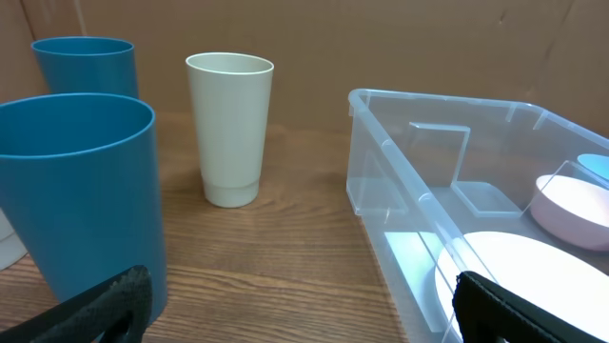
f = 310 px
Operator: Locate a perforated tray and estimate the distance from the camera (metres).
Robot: I can't answer that: there isn't a perforated tray in the photo.
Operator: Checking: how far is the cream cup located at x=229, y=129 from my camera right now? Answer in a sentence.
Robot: The z-distance from the camera to the cream cup located at x=229, y=129 is 0.315 m.
